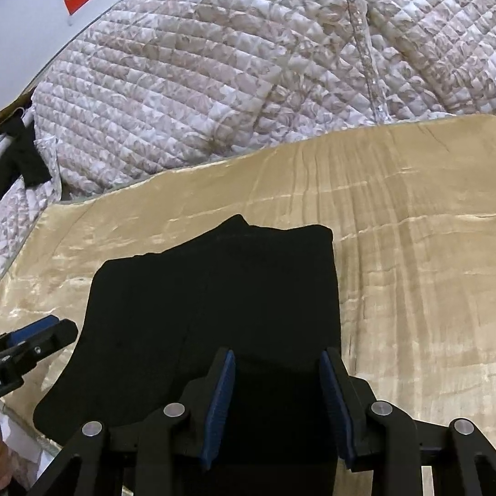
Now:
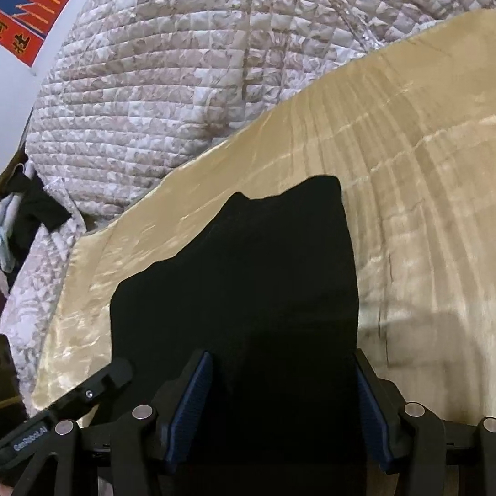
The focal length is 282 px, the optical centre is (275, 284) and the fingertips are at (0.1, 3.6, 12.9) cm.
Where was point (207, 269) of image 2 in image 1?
[205, 271]
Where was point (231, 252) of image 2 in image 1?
[230, 263]
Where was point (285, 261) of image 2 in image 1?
[278, 283]
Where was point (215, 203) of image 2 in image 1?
[210, 216]
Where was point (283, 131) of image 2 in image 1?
[286, 171]
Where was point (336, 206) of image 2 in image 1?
[328, 254]
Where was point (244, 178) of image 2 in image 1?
[242, 202]
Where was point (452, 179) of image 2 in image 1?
[423, 255]
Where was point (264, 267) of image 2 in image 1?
[260, 284]
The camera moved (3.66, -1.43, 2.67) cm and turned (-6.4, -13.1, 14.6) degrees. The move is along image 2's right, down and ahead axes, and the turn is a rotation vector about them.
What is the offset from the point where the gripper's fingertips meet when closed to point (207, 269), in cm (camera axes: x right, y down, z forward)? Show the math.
Match in image 1: (205, 271)
Lens distortion: small
Corrected for the turn = (205, 271) rotated by (6.4, 13.1, -14.6) degrees = (265, 250)
Shift in x = 265 - 207 = 58 px
Pixels from centre = 265 - 275 = -10 px
Depth = (focal length * move right - pixels from centre * move ahead) / shift = (282 * 3.66 - (-10) * 2.67) / 58 = (1032.12 - (-26.7)) / 58 = 1058.82 / 58 = 18.3 cm
Right of the camera = (x - centre x) * depth / focal length = (207 - 275) * 18.3 / 282 = -4.4 cm
Down from the camera = (y - centre y) * depth / focal length = (269 - 284) * 18.3 / 282 = -1.0 cm
Offset = (right, down, depth) - fingertips = (-4.4, -1.0, 18.3) - (0.1, 3.6, 12.9) = (-4.5, -4.6, 5.4) cm
If I closed now, would that point be between the fingertips? no
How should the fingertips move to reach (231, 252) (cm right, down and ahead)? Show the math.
Match in image 1: (230, 263)
Lens distortion: small
Corrected for the turn = (230, 263) rotated by (6.4, 13.1, -14.6) degrees = (286, 236)
Shift in x = 286 - 231 = 55 px
Pixels from centre = 286 - 275 = 11 px
Depth = (focal length * move right - pixels from centre * move ahead) / shift = (282 * 3.66 - 11 * 2.67) / 55 = (1032.12 - 29.37) / 55 = 1002.75 / 55 = 18.2 cm
Right of the camera = (x - centre x) * depth / focal length = (231 - 275) * 18.2 / 282 = -2.8 cm
Down from the camera = (y - centre y) * depth / focal length = (252 - 284) * 18.2 / 282 = -2.1 cm
Offset = (right, down, depth) - fingertips = (-2.8, -2.1, 18.2) - (0.1, 3.6, 12.9) = (-2.9, -5.7, 5.3) cm
If I closed now, would that point be between the fingertips? no
